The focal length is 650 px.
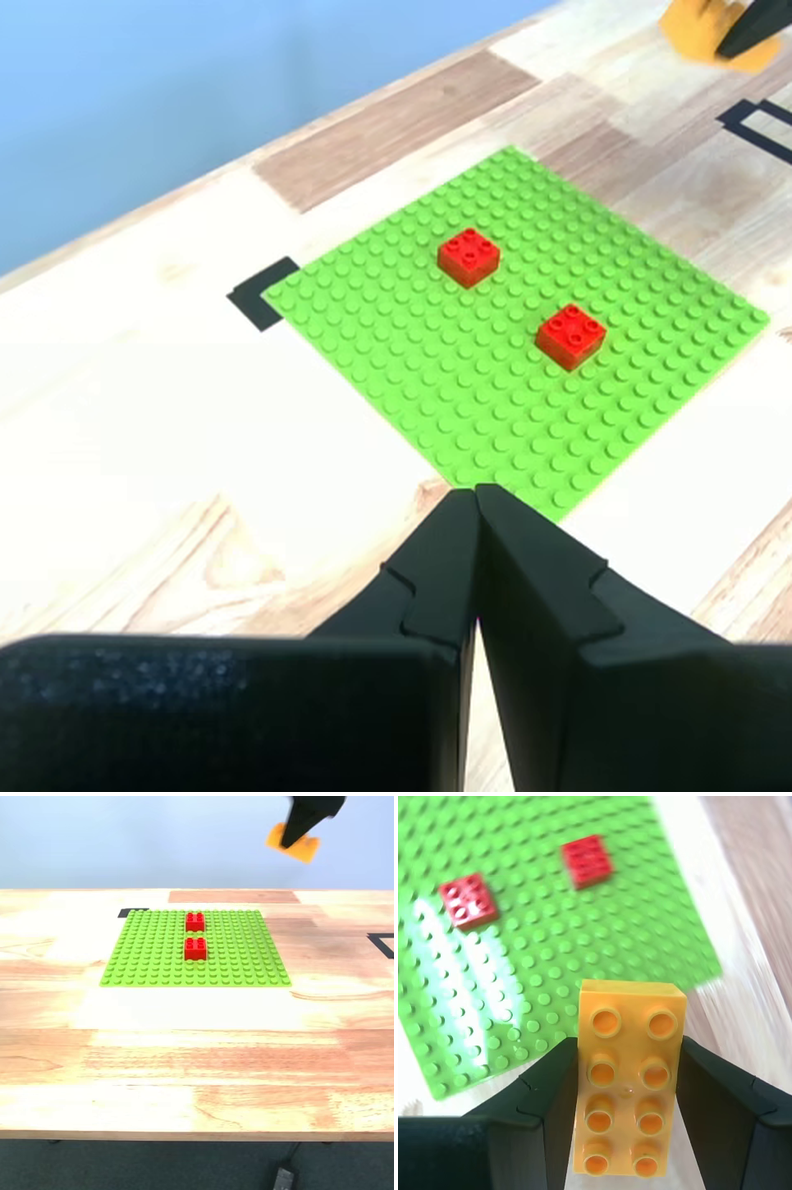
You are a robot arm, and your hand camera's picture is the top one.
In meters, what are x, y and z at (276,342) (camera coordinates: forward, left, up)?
(0.439, 0.080, 0.036)

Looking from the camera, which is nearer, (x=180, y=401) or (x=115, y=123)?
(x=180, y=401)

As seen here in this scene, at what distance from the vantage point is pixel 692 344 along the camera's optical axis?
42.9 centimetres

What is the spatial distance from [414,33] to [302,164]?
883 millimetres

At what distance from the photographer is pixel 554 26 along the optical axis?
66.9 cm

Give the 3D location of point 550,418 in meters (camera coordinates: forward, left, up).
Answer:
(0.398, -0.095, -0.014)

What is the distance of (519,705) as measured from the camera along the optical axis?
77 millimetres

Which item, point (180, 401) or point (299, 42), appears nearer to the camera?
point (180, 401)

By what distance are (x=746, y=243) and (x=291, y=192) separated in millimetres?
358

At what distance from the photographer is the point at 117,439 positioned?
0.398 metres

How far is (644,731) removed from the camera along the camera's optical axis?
0.045 m

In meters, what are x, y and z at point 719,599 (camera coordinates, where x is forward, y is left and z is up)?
(0.337, -0.172, -0.108)

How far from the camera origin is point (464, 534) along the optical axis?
8.3cm

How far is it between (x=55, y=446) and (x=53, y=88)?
2.344 ft

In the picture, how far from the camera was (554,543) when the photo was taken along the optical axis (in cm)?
8.0

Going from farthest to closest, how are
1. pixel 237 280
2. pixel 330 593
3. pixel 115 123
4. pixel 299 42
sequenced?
1. pixel 299 42
2. pixel 115 123
3. pixel 237 280
4. pixel 330 593

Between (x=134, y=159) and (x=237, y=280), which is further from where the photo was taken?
(x=134, y=159)

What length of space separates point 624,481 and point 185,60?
3.103 ft

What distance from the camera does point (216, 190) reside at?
1.725 ft

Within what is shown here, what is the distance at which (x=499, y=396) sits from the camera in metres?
0.408

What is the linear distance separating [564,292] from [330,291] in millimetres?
166

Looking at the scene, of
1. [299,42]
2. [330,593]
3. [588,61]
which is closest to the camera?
[330,593]

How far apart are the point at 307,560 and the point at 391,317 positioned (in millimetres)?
177
